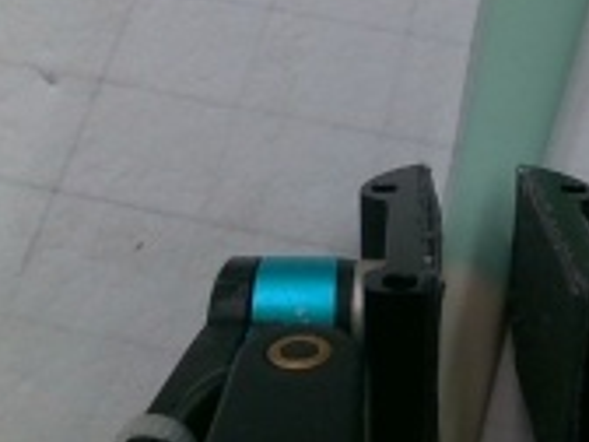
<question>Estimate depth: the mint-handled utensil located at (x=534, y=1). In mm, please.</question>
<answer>It's 121 mm away.</answer>
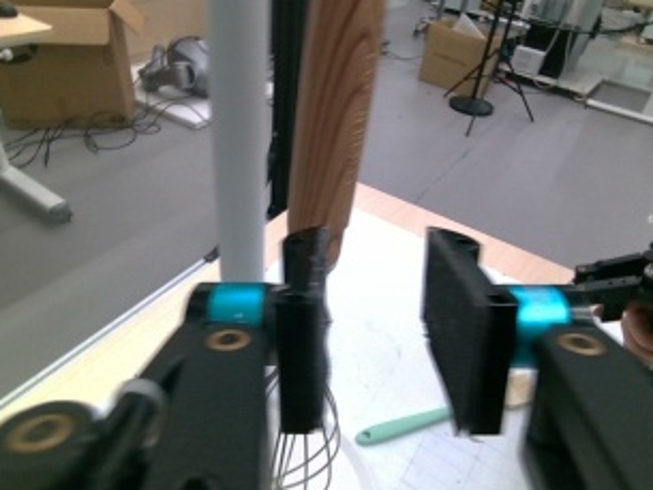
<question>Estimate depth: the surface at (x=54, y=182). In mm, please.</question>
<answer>It's 1786 mm away.</answer>
